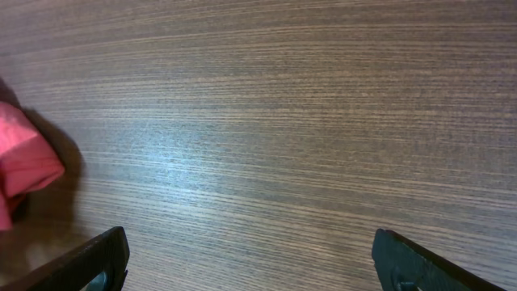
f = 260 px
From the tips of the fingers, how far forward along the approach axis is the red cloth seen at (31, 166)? Roughly 0.129 metres.
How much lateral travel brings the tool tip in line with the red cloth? 0.201 metres to the left.
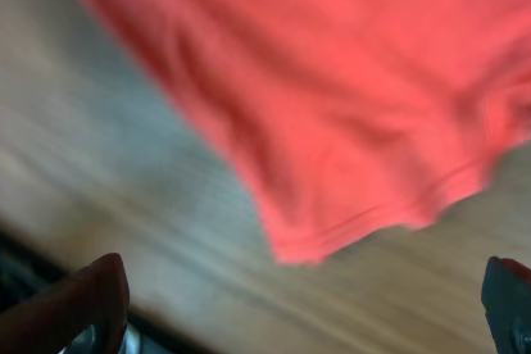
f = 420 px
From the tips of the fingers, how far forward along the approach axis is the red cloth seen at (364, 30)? Roughly 0.150 metres.
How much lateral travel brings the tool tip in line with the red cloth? 0.026 metres to the right.
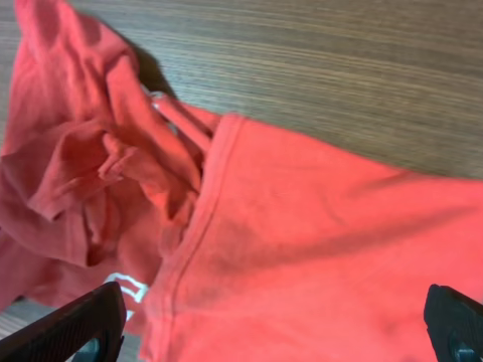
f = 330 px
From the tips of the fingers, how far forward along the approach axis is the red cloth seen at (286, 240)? Roughly 0.124 metres.
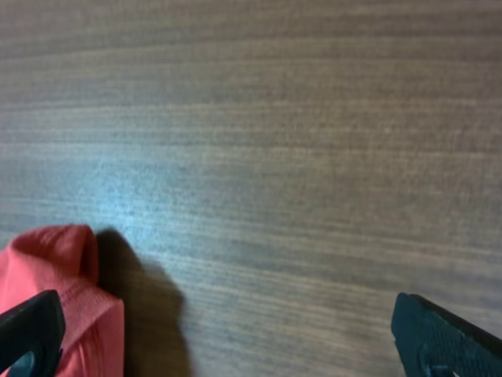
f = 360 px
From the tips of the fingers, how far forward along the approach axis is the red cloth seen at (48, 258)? Roughly 0.088 metres.
